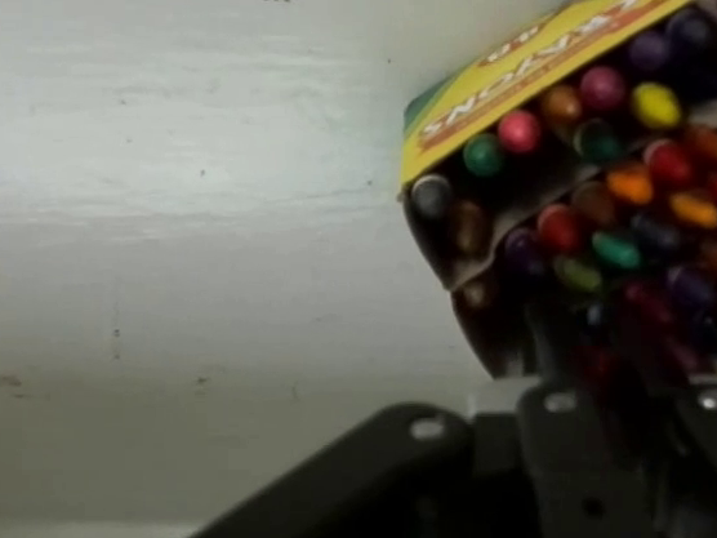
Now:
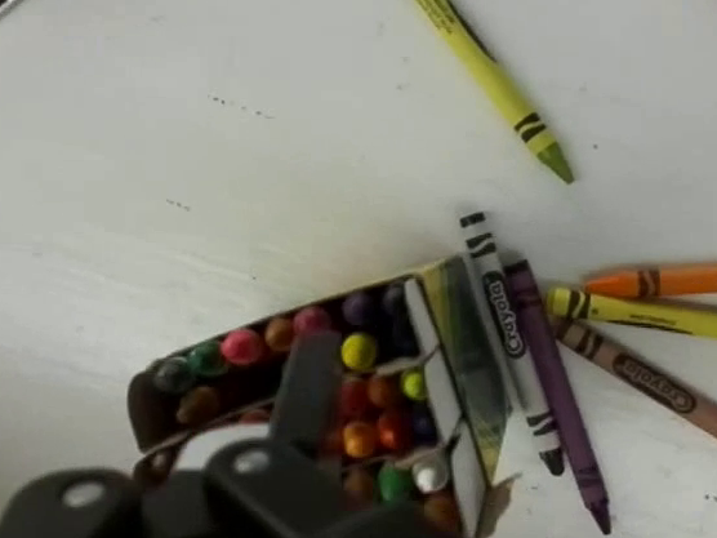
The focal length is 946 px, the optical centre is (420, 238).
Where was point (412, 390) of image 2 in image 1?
out of view
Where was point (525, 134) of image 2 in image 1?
out of view
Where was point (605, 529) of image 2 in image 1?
out of view
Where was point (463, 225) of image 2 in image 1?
out of view
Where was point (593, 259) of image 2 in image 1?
out of view
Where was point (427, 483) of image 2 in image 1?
out of view
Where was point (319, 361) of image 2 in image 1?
on the gripper
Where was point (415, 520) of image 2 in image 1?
on the gripper
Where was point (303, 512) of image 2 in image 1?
on the gripper
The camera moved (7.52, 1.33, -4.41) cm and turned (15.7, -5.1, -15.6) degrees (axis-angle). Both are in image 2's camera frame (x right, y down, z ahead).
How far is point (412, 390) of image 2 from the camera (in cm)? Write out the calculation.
Match in image 1: out of view, so can't triangulate
Depth by eye ≈ 20.5 cm
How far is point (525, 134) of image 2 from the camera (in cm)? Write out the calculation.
Match in image 1: out of view, so can't triangulate
Depth by eye ≈ 29.9 cm
